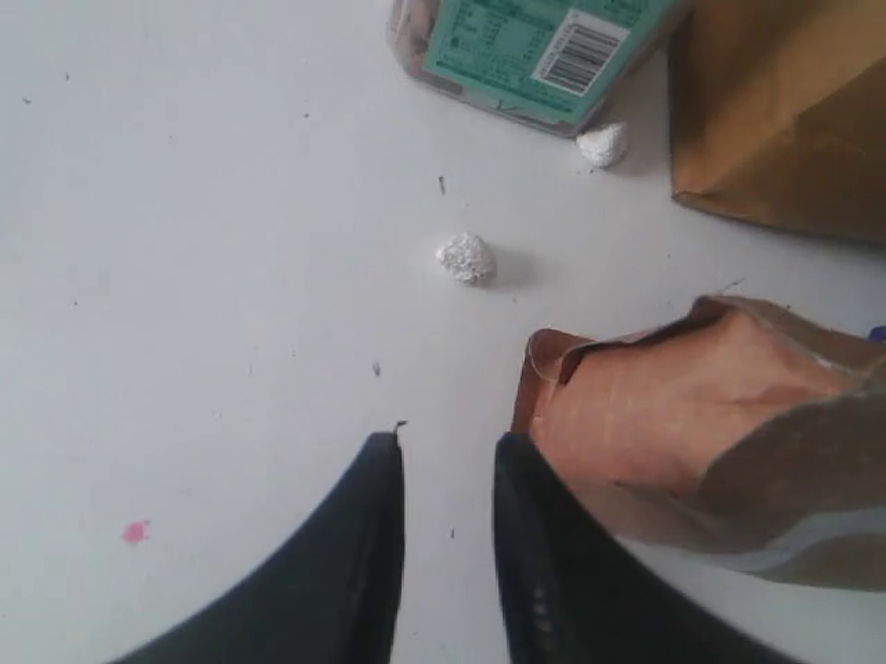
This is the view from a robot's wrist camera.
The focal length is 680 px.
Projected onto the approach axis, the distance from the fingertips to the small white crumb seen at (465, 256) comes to 13.1 centimeters.
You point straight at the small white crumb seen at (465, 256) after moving 0.7 centimeters right and 0.2 centimeters up.
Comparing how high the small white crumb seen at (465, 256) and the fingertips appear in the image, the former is higher.
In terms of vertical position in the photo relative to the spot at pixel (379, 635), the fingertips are further up.
